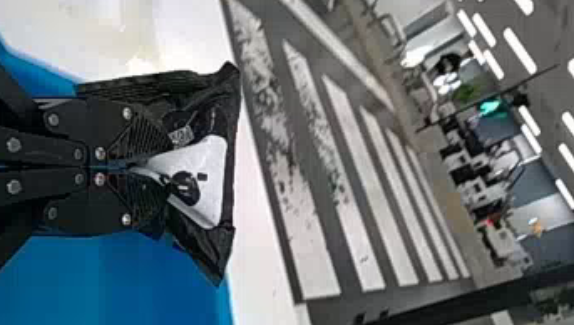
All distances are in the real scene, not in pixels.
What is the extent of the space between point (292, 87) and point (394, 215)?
173.7 cm

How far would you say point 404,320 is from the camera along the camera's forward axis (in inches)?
52.78

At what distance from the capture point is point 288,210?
82.55 inches

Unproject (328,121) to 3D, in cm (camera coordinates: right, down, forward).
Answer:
(38.7, -38.0, 337.9)

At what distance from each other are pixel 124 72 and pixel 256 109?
1945 mm

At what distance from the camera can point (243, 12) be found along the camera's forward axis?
9.449 feet

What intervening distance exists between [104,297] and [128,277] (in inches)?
0.91

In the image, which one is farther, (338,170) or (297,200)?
(338,170)

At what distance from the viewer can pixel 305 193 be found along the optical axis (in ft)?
7.752

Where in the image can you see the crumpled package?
(213, 245)

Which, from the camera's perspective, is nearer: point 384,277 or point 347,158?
point 384,277

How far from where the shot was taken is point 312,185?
250.1 centimetres

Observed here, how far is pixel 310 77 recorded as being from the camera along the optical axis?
3.520 meters

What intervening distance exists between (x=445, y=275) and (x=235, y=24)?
11.932 feet

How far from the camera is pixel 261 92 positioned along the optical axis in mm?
2483

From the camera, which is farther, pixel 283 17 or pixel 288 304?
pixel 283 17

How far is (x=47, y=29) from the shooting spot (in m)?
0.326

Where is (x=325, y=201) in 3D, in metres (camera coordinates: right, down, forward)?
(0.269, 0.276, 2.552)
